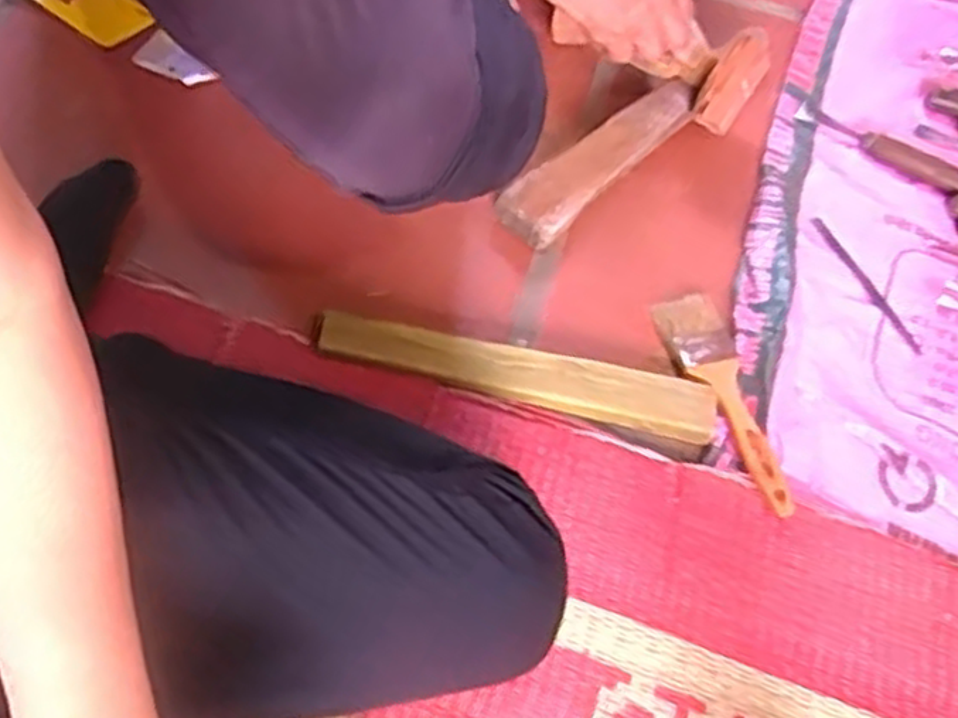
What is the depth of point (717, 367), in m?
0.662
